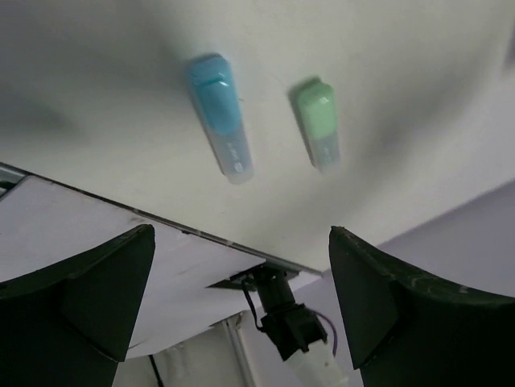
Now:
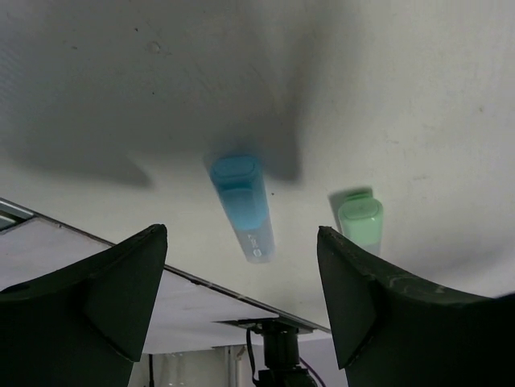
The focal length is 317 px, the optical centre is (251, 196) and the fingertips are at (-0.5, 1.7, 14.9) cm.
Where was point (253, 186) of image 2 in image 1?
[227, 81]
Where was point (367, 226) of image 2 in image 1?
[323, 111]
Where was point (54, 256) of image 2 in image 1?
[48, 225]
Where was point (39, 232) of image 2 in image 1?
[32, 195]
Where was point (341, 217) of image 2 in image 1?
[301, 105]
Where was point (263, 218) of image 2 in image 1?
[238, 121]
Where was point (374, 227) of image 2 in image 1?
[329, 112]
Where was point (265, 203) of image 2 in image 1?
[237, 107]
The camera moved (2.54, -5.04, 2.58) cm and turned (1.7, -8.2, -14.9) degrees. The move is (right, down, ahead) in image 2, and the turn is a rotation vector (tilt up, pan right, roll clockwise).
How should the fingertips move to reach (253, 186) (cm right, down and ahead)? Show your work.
Match in image 1: (227, 81)
Lens distortion: small
Without the rotation = (227, 81) rotated by (-1.7, 8.2, 14.9) degrees = (301, 94)
Parallax in y = 94 − 186 = -92 px
Pixels from centre = 94 − 196 = -102 px
Depth = (focal length × move down − pixels from centre × move ahead) ÷ parallax = (317 × (-5.04) − (-102) × 2.58) ÷ (-92) = (-1597.68 − (-263.16)) ÷ (-92) = -1334.52 ÷ (-92) = 14.5 cm
Right of the camera = (x − centre x) × depth ÷ focal length = (253 − 251) × 14.5 ÷ 317 = 0.1 cm
Down from the camera = (y − centre y) × depth ÷ focal length = (186 − 196) × 14.5 ÷ 317 = -0.5 cm
Offset = (right, down, depth) − fingertips = (0.1, -0.5, 14.5) − (-0.5, 1.7, 14.9) = (0.6, -2.2, -0.4) cm
Would closing now pinch that exact spot? maybe
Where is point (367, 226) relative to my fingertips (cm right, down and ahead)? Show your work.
Match in image 1: (323, 111)
Lens distortion: small
Without the rotation = (323, 111) rotated by (-1.7, 8.2, 14.9) degrees = (391, 145)
Parallax in y = 145 − 226 = -81 px
Pixels from centre = 145 − 196 = -51 px
Depth = (focal length × move down − pixels from centre × move ahead) ÷ parallax = (317 × (-5.04) − (-51) × 2.58) ÷ (-81) = (-1597.68 − (-131.58)) ÷ (-81) = -1466.1 ÷ (-81) = 18.1 cm
Right of the camera = (x − centre x) × depth ÷ focal length = (367 − 251) × 18.1 ÷ 317 = 6.6 cm
Down from the camera = (y − centre y) × depth ÷ focal length = (226 − 196) × 18.1 ÷ 317 = 1.7 cm
Offset = (right, down, depth) − fingertips = (6.6, 1.7, 18.1) − (-0.5, 1.7, 14.9) = (7.1, 0.0, 3.2) cm
Would closing now pinch that exact spot? no
